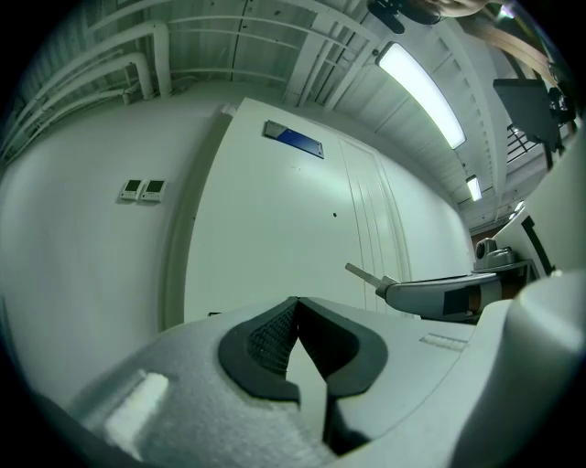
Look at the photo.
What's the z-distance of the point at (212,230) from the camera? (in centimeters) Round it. approximately 30 cm
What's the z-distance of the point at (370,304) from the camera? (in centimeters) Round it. approximately 43 cm
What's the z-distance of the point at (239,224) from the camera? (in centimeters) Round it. approximately 33 cm
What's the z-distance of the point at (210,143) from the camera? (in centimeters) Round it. approximately 46 cm
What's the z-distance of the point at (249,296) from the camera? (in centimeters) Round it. approximately 29 cm
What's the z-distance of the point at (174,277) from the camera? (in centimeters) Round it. approximately 30 cm
